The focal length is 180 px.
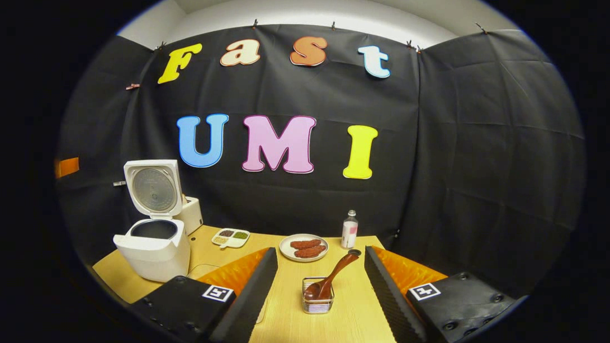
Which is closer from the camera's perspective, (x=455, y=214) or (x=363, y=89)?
(x=455, y=214)

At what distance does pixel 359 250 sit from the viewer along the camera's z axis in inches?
25.22

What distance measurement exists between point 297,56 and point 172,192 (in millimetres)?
955

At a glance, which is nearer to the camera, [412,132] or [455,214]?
[455,214]

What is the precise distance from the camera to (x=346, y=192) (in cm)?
89.0

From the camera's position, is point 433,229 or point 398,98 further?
point 398,98

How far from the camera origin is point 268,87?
0.81 m

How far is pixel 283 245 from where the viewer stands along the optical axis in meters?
0.69

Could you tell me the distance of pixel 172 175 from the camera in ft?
1.65

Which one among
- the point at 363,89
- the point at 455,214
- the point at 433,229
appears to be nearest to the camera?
the point at 455,214

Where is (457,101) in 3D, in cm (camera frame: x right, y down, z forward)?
(74.5, -39.9, 58.1)

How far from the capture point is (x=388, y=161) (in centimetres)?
87.9

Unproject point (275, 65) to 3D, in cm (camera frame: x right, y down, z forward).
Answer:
(-17.2, -63.8, 79.5)

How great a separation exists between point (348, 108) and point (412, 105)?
415 millimetres

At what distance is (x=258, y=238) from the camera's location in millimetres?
750

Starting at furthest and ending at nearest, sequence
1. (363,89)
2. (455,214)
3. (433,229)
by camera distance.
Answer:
(363,89)
(433,229)
(455,214)

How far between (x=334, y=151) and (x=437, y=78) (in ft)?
2.63

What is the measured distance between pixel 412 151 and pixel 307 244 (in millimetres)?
789

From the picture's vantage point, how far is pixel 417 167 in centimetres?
86.5

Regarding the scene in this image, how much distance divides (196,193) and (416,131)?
1.31m

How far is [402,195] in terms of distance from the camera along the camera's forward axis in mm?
913

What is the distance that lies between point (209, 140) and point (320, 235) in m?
0.83

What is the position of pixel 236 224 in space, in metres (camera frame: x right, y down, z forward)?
(-0.380, 0.329, 0.899)
